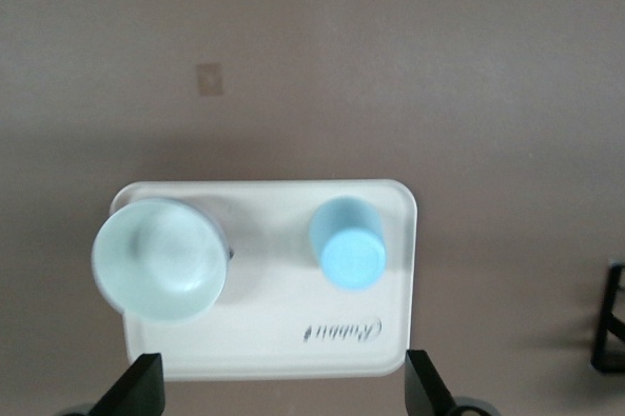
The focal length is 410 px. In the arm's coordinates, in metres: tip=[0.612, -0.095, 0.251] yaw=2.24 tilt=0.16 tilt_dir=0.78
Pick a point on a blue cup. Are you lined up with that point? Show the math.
Blue cup: pixel (345, 226)
Where the gripper would land: (297, 201)
Offset right in the picture ≈ 0.042 m
Offset up in the picture ≈ -0.002 m
Picture right, in the arm's axes = (cos(yaw), sin(yaw)) = (cos(2.24), sin(2.24)) = (-0.620, 0.784)
Picture up, in the arm's axes = (-sin(yaw), cos(yaw)) = (-0.784, -0.620)
Move = offset right × picture right + offset up × picture up = 0.042 × (-0.620, 0.784) + (-0.002) × (-0.784, -0.620) = (-0.024, 0.034) m
New position = tip + move = (0.612, -0.095) + (-0.024, 0.034) = (0.588, -0.061) m
Distance to move = √((-0.024)² + 0.034²) = 0.042 m
Lined up (within 0.02 m)? 0.042 ≥ 0.02, so no
